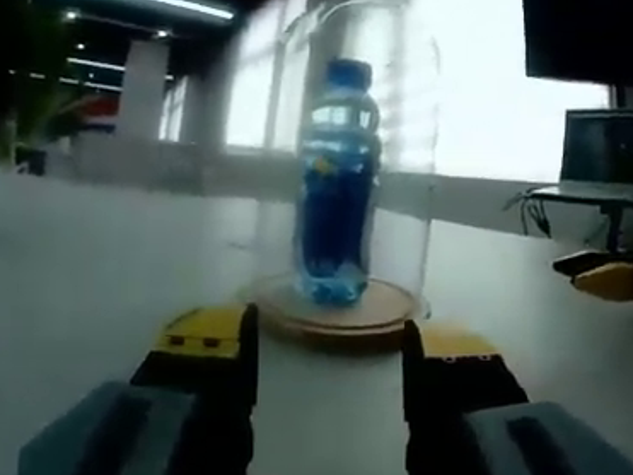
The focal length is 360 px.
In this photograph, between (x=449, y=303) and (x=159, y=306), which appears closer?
(x=159, y=306)

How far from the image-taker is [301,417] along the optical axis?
0.180m

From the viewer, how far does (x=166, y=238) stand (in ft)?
1.754

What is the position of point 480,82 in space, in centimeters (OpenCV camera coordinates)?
(78.0, -70.5, 146.8)

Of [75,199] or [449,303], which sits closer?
[449,303]

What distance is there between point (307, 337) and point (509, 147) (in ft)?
4.767

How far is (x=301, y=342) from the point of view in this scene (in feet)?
0.881

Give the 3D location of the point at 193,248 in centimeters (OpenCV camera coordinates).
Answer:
(-18.0, 2.2, 51.2)

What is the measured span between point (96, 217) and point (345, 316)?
1.714 feet

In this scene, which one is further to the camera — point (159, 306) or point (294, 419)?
point (159, 306)

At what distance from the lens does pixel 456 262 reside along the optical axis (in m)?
0.586

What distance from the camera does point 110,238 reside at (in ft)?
1.534

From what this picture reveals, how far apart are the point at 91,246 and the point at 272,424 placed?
1.211ft

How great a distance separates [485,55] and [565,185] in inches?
37.59

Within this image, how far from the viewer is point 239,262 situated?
1.568 feet

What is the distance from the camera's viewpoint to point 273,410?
0.602ft

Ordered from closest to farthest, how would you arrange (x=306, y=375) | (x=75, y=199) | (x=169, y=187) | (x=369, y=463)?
(x=369, y=463) → (x=306, y=375) → (x=75, y=199) → (x=169, y=187)

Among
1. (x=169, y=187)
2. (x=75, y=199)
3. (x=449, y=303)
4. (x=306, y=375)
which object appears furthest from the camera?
(x=169, y=187)

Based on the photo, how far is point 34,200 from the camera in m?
0.587

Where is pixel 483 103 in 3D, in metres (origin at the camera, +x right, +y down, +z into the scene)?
(0.780, -0.596, 1.464)

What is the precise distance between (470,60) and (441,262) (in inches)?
55.09

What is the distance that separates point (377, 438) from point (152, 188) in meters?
1.091

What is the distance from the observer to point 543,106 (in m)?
1.206
